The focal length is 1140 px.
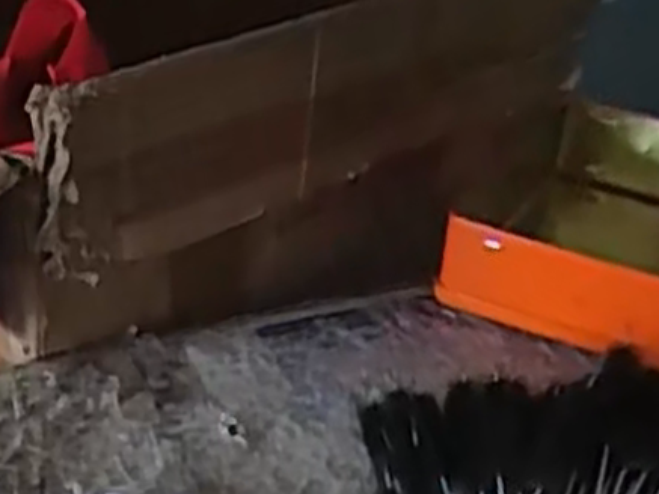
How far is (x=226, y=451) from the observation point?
0.613m

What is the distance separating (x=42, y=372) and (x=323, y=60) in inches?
9.67

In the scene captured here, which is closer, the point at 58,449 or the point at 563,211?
the point at 58,449

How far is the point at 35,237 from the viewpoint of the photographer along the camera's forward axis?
0.602m

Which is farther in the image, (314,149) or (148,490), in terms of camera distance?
(314,149)

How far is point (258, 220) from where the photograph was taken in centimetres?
71.9

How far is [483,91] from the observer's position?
0.773 meters

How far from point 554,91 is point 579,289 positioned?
19.2cm

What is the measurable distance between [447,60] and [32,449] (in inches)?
13.85

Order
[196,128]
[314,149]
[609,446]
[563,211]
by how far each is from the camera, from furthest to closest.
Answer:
[563,211] > [314,149] > [196,128] > [609,446]

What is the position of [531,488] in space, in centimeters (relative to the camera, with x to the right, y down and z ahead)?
(9.4, 11.3, 54.4)

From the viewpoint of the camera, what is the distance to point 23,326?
664mm

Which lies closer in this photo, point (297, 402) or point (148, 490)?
point (148, 490)

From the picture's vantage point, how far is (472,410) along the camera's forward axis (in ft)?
1.996

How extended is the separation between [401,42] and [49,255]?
0.250 meters

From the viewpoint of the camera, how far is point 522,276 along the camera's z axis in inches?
27.99

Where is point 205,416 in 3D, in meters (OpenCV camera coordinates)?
(-0.069, 0.095, 0.633)

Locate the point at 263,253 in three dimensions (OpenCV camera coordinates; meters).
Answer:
(-0.044, 0.004, 0.742)

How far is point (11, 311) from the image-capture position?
2.144ft

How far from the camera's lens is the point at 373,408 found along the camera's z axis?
64.1cm

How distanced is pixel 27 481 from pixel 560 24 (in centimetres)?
46.3

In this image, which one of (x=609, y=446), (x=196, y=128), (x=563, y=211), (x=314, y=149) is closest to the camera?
(x=609, y=446)

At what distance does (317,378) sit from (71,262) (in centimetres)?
16.2
